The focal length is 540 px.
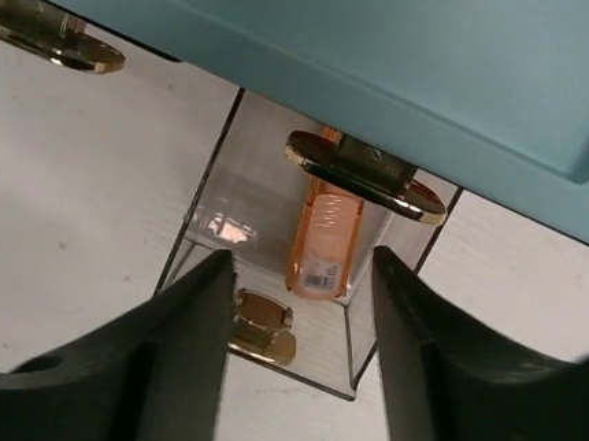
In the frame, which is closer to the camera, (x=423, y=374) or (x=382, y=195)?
(x=423, y=374)

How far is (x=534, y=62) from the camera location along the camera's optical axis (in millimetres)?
81

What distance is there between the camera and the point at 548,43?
0.08 m

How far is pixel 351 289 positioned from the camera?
0.26m

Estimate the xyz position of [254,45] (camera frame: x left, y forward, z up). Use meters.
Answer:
(0.006, 0.082, 0.027)

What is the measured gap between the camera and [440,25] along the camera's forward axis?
81 millimetres

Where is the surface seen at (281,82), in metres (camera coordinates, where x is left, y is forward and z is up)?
(0.002, 0.084, 0.022)

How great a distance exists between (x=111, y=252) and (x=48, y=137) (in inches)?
2.30

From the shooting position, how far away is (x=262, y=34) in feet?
0.27

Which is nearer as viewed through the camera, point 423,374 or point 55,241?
point 423,374

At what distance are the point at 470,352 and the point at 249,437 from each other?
23.2cm

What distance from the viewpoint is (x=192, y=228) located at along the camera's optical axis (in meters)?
0.25

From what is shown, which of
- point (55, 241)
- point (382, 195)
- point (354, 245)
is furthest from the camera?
point (55, 241)

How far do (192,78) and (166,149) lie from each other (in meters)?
0.03

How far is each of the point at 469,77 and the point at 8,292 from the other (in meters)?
0.25

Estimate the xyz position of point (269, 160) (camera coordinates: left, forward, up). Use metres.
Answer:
(0.011, 0.238, 0.026)

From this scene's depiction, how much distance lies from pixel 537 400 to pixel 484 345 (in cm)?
3.7

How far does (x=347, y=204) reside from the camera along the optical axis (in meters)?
0.22

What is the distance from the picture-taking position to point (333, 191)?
221 millimetres

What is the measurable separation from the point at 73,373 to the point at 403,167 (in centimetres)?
7.5

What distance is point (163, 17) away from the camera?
82mm

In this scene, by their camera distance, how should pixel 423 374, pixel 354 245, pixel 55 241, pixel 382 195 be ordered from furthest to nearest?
pixel 55 241, pixel 354 245, pixel 382 195, pixel 423 374

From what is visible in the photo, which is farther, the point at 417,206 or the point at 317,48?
the point at 417,206
